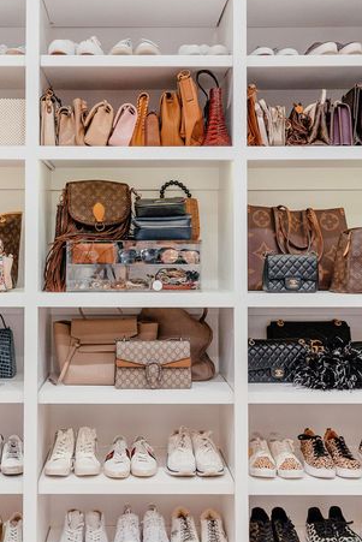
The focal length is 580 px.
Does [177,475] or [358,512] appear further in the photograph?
[358,512]

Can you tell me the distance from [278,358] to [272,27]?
1388 millimetres

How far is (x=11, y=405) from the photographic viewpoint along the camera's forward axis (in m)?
2.38

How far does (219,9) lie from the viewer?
2264 mm

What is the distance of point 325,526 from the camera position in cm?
221

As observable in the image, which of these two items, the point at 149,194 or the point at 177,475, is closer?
the point at 177,475

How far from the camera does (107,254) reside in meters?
2.08

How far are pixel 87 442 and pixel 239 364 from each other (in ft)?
2.17

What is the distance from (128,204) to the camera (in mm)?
2201

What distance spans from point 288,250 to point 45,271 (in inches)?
36.8

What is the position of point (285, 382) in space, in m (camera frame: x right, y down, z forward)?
(0.40, 0.43, 2.23)

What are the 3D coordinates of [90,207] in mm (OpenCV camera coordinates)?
(-340, -239, 2163)

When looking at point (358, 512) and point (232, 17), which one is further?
point (358, 512)

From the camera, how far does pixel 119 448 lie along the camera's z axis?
2.15 meters

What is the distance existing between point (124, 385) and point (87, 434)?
295 millimetres

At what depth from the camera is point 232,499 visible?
6.83ft

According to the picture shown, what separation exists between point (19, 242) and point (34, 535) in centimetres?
109

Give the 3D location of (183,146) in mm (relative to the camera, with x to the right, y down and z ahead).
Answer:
(7, -457, 2133)

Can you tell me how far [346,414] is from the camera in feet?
8.16

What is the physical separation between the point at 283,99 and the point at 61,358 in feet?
4.64

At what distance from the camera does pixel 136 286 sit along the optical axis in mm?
2085
